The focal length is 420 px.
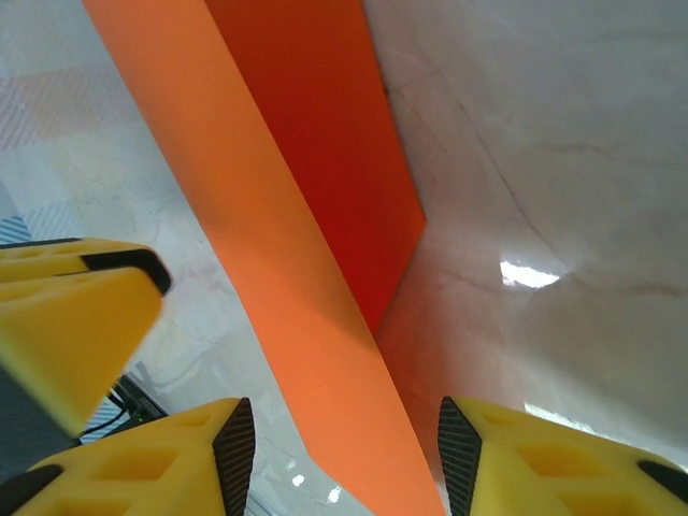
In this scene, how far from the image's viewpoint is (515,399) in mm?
107

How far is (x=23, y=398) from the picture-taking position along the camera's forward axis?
9.2 cm

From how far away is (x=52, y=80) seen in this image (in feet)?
0.800

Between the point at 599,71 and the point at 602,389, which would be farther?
the point at 602,389

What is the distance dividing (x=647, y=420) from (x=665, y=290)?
3.1 centimetres

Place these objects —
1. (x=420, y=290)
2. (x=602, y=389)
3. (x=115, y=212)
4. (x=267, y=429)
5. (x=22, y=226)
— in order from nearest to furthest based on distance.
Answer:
(x=602, y=389) → (x=420, y=290) → (x=267, y=429) → (x=115, y=212) → (x=22, y=226)

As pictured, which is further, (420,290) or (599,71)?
(420,290)

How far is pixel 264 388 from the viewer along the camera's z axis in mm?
220

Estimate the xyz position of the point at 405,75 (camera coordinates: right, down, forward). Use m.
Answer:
(0.014, -0.039, 0.090)

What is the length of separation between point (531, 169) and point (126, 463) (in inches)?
3.48

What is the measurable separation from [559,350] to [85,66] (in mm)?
233

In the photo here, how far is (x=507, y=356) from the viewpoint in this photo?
4.04 inches

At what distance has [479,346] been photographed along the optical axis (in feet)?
0.353

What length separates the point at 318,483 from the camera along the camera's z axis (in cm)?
22.7

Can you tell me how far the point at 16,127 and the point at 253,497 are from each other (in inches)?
14.45

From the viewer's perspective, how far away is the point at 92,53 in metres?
0.191

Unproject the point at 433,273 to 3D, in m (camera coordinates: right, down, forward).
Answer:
(0.024, 0.004, 0.108)
